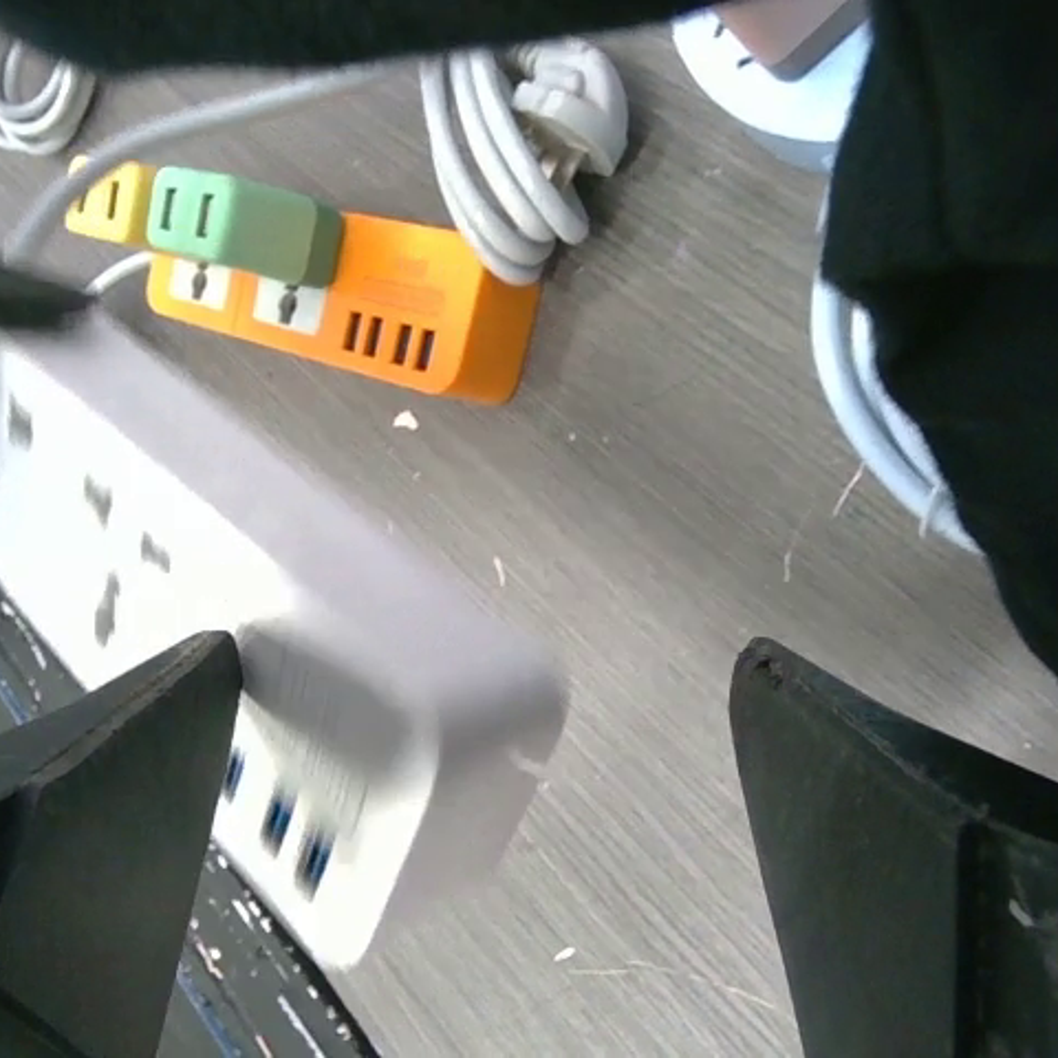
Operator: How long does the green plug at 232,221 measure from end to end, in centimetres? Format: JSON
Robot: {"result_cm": 5.7}
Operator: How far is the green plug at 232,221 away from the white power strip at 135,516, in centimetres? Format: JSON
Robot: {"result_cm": 14.1}
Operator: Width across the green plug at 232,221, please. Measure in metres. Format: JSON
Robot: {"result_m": 0.025}
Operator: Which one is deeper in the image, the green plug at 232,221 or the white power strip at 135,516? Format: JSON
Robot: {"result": "green plug"}
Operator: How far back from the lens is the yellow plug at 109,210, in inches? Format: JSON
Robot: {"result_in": 12.0}
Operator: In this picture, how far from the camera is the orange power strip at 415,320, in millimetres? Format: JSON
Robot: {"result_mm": 290}
